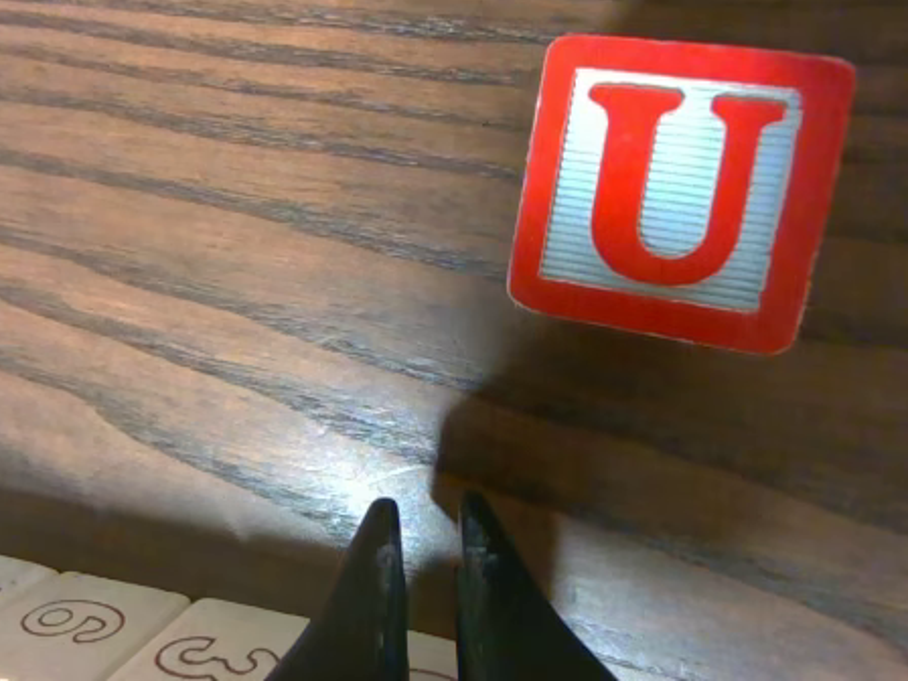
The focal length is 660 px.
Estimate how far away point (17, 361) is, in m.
0.13
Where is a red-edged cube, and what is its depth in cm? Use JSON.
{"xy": [690, 134], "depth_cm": 6.7}
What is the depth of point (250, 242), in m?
0.12
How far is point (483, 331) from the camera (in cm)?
10.5
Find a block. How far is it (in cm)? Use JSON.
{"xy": [63, 637], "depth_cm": 10.9}
